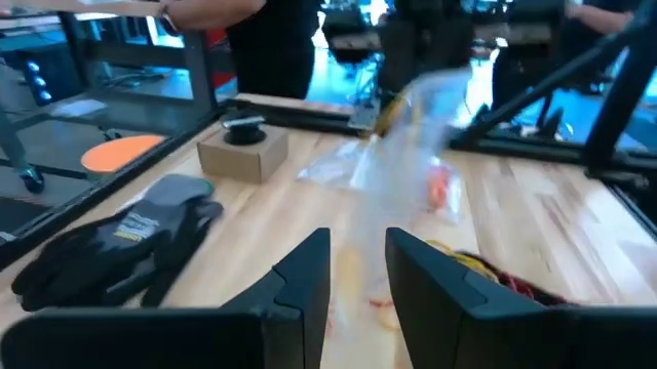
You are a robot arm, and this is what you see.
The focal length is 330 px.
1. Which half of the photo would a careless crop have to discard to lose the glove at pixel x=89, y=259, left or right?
Left.
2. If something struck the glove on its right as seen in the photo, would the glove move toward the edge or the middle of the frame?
The edge.
